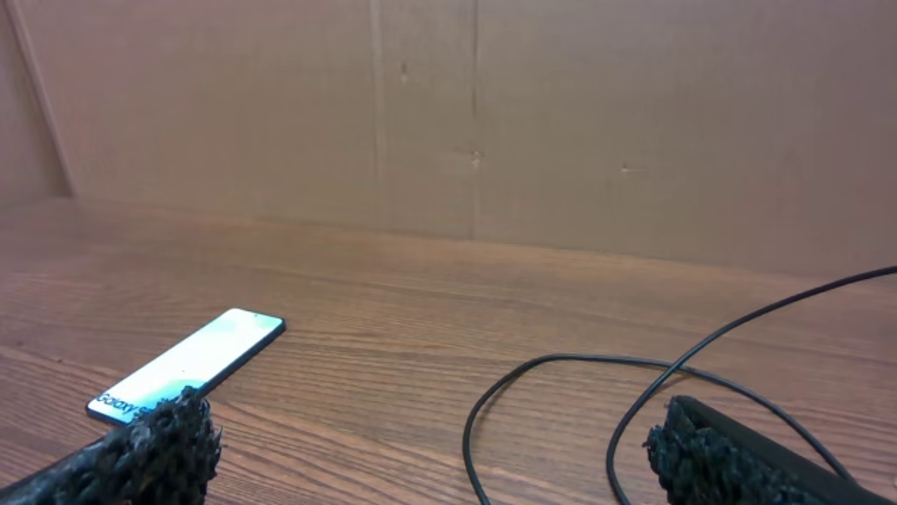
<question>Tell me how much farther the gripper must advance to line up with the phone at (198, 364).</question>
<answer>Approximately 0.247 meters.</answer>
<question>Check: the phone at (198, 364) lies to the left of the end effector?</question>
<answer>Yes.</answer>
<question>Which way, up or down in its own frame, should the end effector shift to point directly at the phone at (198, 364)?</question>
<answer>Down.</answer>
